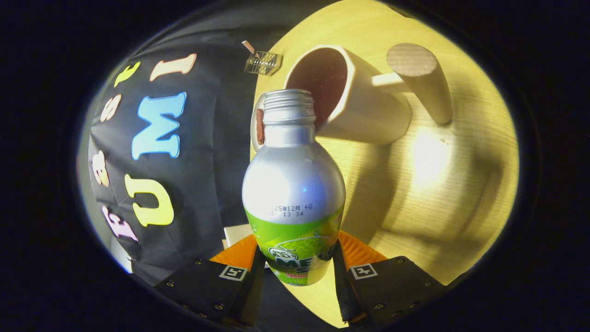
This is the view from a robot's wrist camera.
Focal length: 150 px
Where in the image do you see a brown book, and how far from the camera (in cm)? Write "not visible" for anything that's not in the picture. not visible
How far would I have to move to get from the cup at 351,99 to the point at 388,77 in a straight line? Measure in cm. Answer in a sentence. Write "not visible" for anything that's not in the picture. The distance is about 3.6 cm.
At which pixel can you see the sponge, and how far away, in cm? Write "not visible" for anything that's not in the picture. not visible
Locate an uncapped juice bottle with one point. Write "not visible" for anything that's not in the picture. 293,184
